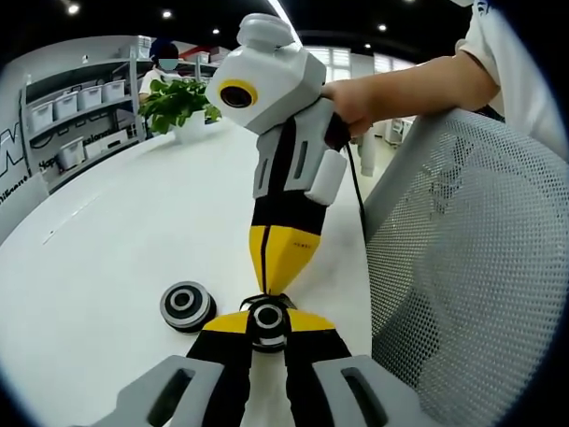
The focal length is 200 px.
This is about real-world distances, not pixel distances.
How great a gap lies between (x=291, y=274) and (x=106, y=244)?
0.267 m

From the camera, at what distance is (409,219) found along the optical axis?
0.180m

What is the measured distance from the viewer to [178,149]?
630 mm

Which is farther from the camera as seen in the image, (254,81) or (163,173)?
(163,173)

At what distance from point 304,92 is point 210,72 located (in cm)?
471.1

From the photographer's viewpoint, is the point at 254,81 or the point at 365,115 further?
the point at 365,115

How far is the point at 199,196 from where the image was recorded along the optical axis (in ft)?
0.996

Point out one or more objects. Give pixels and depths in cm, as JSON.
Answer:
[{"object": "small metal wheel", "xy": [266, 320], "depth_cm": 12.0}]

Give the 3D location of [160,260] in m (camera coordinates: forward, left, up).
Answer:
(0.182, 0.137, -0.051)

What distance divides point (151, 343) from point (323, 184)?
0.173 m

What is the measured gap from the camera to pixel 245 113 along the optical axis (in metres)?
0.133

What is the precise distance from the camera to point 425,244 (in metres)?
0.149

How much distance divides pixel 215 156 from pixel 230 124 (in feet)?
2.423

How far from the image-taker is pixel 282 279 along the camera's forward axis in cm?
12.1

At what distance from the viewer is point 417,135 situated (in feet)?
0.649

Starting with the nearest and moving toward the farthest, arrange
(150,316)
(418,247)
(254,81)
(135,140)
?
(254,81) → (150,316) → (418,247) → (135,140)

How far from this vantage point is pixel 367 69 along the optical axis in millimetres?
4206

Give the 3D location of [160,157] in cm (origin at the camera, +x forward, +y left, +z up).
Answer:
(55.4, 41.7, 19.5)
